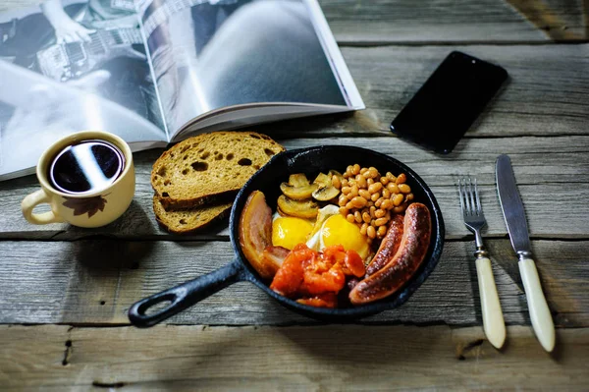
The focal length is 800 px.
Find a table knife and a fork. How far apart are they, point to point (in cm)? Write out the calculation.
Table knife: pixel (523, 252), depth ≈ 75.9 cm
Fork: pixel (482, 261), depth ≈ 74.9 cm
Offset across the image ≈ 4.2 cm
Depth offset = 75.9 - 74.9 = 1.0 cm
Total distance = sqrt(offset across the image^2 + depth offset^2) = sqrt(4.2^2 + 1.0^2) = 4.3 cm
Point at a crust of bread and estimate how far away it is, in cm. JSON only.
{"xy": [209, 167], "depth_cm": 83.1}
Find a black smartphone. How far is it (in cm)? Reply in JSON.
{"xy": [449, 102], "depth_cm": 89.7}
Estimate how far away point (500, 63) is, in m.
0.96
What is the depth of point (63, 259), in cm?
77.8
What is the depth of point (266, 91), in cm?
87.6
